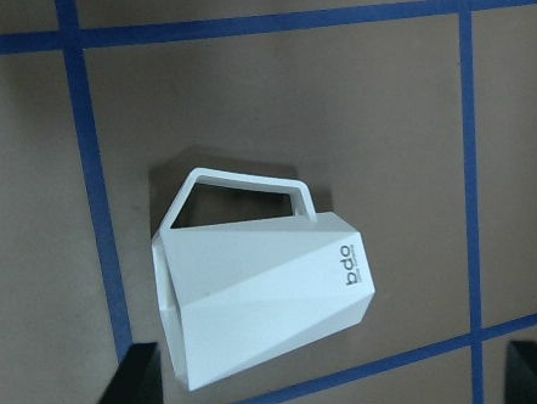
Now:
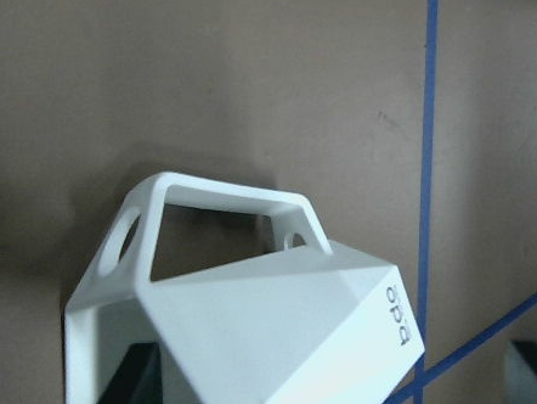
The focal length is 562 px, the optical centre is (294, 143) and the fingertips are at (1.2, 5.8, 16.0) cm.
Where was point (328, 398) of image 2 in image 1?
[266, 303]
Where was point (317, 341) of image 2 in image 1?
[262, 270]
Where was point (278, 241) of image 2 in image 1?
[293, 212]
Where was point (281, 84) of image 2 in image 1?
[310, 109]
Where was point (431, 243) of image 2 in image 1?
[481, 224]
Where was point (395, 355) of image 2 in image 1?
[339, 290]
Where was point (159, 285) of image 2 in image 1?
[175, 230]
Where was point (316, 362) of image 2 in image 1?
[257, 281]
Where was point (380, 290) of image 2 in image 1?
[335, 246]
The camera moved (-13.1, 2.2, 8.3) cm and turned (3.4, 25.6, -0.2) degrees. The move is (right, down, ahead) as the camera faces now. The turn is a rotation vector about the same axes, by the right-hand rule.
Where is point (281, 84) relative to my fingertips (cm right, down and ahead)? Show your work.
Same point in image 1: (310, 109)
Lens distortion: small
Corrected for the turn = (310, 109) rotated by (-3.4, -25.6, 0.2) degrees = (44, 141)
Parallax in x = 44 − 281 = -237 px
Pixels from centre = 44 − 294 = -250 px
Depth = (focal length × move right − pixels from centre × move ahead) / parallax = (562 × (-13.1) − (-250) × 8.3) / (-237) = (-7362.2 − (-2075)) / (-237) = -5287.2 / (-237) = 22.3 cm
Right of the camera = (x − centre x) × depth / focal length = (281 − 294) × 22.3 / 562 = -0.5 cm
Down from the camera = (y − centre y) × depth / focal length = (84 − 143) × 22.3 / 562 = -2.3 cm
From the fingertips = (right, down, depth) − fingertips = (-0.5, -2.3, 22.3) − (1.2, 5.8, 16.0) = (-1.7, -8.1, 6.3) cm
Would closing now pinch that exact spot? no
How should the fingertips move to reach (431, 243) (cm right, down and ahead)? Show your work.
Same point in image 1: (481, 224)
Lens distortion: small
Corrected for the turn = (481, 224) rotated by (-3.4, -25.6, 0.2) degrees = (223, 255)
Parallax in x = 223 − 431 = -208 px
Pixels from centre = 223 − 294 = -71 px
Depth = (focal length × move right − pixels from centre × move ahead) / parallax = (562 × (-13.1) − (-71) × 8.3) / (-208) = (-7362.2 − (-589.3)) / (-208) = -6772.9 / (-208) = 32.6 cm
Right of the camera = (x − centre x) × depth / focal length = (431 − 294) × 32.6 / 562 = 7.9 cm
Down from the camera = (y − centre y) × depth / focal length = (243 − 143) × 32.6 / 562 = 5.8 cm
From the fingertips = (right, down, depth) − fingertips = (7.9, 5.8, 32.6) − (1.2, 5.8, 16.0) = (6.7, 0.0, 16.6) cm
Would closing now pinch that exact spot? no
